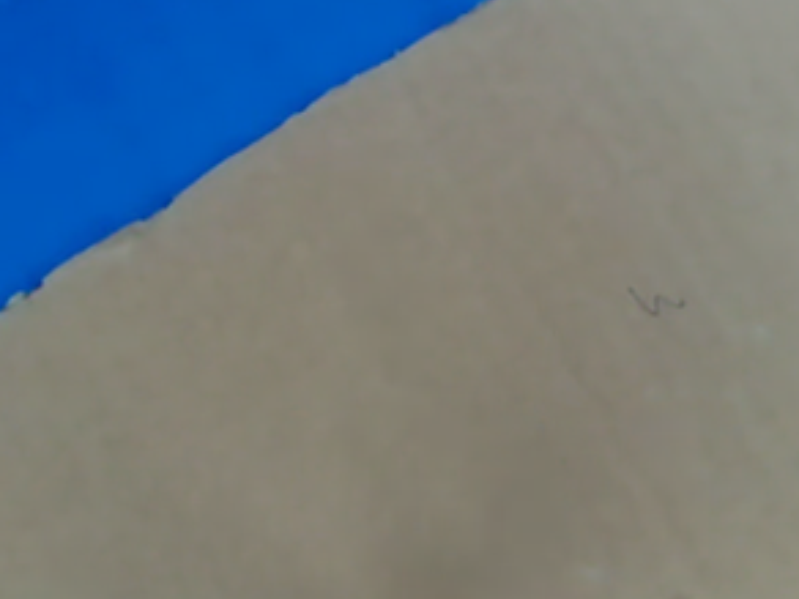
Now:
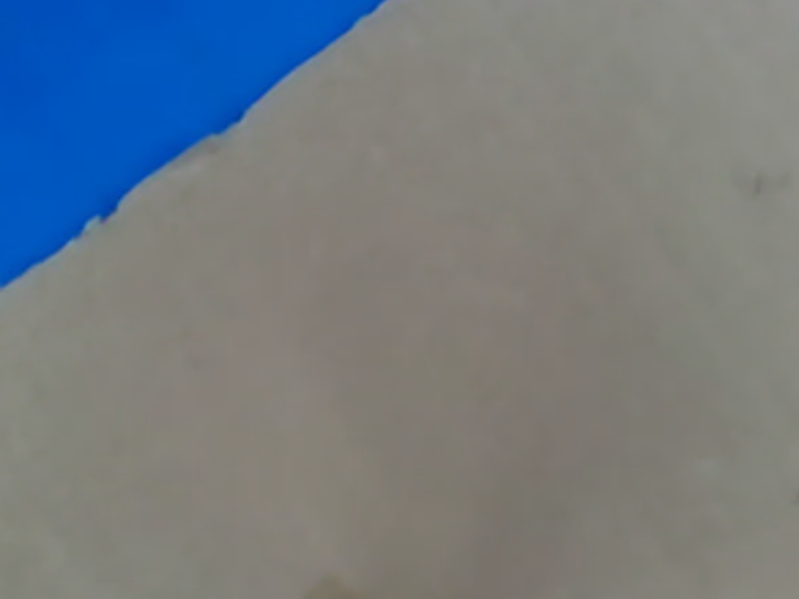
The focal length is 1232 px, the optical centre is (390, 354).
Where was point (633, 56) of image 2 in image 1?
[548, 173]
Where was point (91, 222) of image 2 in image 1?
[15, 297]
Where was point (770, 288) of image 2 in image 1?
[663, 404]
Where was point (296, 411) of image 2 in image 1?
[206, 494]
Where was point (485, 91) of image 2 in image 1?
[405, 197]
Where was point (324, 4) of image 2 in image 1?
[254, 100]
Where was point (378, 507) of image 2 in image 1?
[281, 590]
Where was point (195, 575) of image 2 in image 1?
out of view
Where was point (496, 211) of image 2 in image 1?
[409, 314]
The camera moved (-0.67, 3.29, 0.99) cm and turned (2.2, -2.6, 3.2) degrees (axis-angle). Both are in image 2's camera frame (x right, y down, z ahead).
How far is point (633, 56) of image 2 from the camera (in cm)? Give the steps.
In image 1: (548, 173)
Lens distortion: small
Corrected for the turn = (548, 173) rotated by (-2.2, 2.6, -3.2) degrees = (595, 210)
Shift in y = 210 - 56 = 154 px
Pixels from centre = 210 - 354 = -144 px
Depth = (focal length * move down - pixels from centre * move ahead) / shift = (1232 * 3.29 - (-144) * 0.99) / 154 = (4053.28 - (-142.56)) / 154 = 4195.84 / 154 = 27.2 cm
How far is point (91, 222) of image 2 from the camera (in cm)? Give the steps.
In image 1: (15, 297)
Lens distortion: small
Corrected for the turn = (15, 297) rotated by (-2.2, 2.6, -3.2) degrees = (74, 364)
Shift in y = 364 - 222 = 142 px
Pixels from centre = 364 - 354 = 10 px
Depth = (focal length * move down - pixels from centre * move ahead) / shift = (1232 * 3.29 - 10 * 0.99) / 142 = (4053.28 - 9.9) / 142 = 4043.38 / 142 = 28.5 cm
